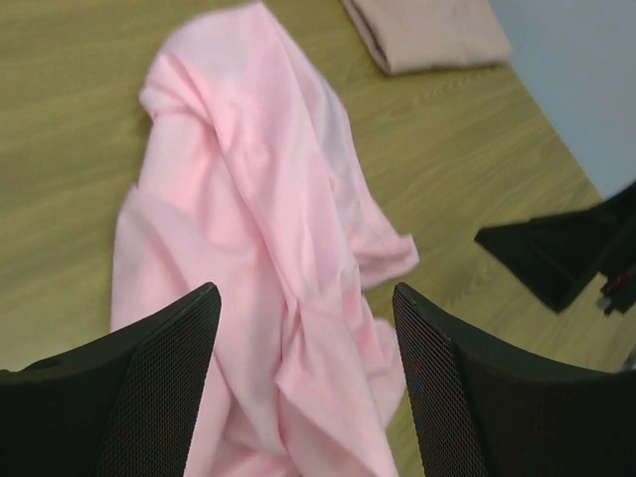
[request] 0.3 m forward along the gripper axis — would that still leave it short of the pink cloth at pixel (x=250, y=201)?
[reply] No
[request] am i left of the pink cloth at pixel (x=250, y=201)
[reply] No
